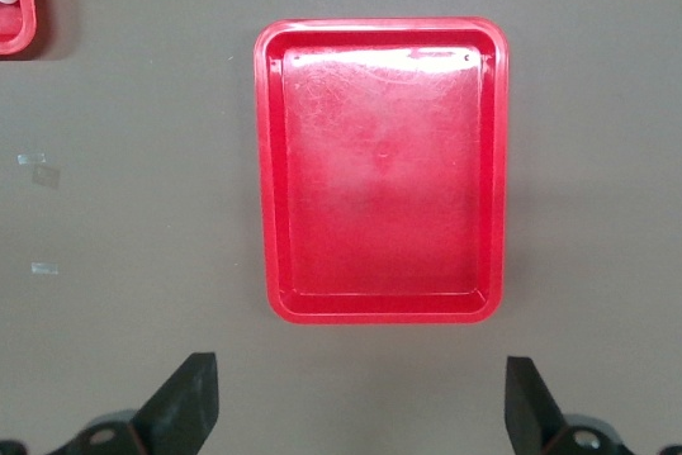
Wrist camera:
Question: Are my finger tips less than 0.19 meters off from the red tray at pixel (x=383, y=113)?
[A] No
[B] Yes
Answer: A

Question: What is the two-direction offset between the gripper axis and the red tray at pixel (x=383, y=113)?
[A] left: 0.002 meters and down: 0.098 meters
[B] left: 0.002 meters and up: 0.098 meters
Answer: B

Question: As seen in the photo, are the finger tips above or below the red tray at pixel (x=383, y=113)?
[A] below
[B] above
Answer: A

